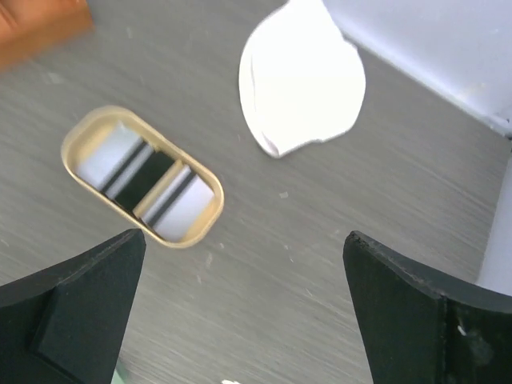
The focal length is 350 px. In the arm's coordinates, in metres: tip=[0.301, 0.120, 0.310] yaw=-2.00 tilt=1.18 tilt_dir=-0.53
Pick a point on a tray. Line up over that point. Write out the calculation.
Tray: at (93, 131)
Going straight down, the gripper lands at: (187, 279)
Error right in the image ~ -0.128 m
Error up in the image ~ 0.178 m
Image right, in the arm's axes = (cos(yaw), sin(yaw)) = (cos(-2.00), sin(-2.00)) = (-0.416, -0.909)
Image up, in the arm's axes = (-sin(yaw), cos(yaw)) = (0.909, -0.416)
Move = error right * image right + error up * image up = -0.128 * (-0.416, -0.909) + 0.178 * (0.909, -0.416) = (0.215, 0.042) m
Target = tip + move = (0.301, 0.120) + (0.215, 0.042) = (0.516, 0.162) m
Distance to move = sqrt(0.215**2 + 0.042**2) = 0.219 m
Lined up to begin with (within 0.02 m)? 0.219 >= 0.02, so no
